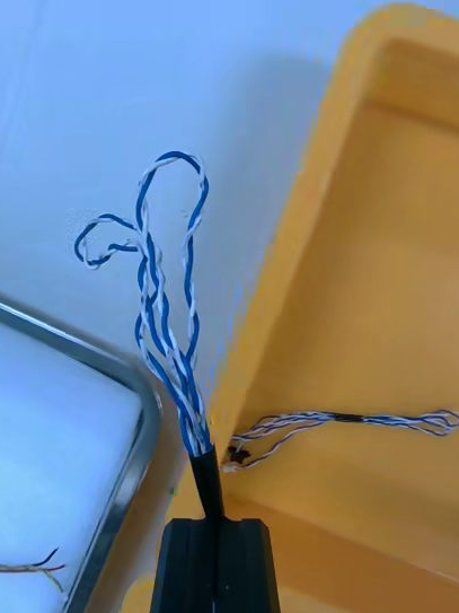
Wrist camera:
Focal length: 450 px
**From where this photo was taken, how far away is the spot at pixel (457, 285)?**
That's 27.7 cm.

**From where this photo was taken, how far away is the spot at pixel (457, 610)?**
That's 26.9 cm.

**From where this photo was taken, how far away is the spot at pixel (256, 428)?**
That's 28.2 cm.

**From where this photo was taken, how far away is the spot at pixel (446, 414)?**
That's 28.1 cm.

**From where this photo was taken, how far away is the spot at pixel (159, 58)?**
That's 28.2 cm.

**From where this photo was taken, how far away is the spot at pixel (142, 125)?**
That's 28.6 cm.

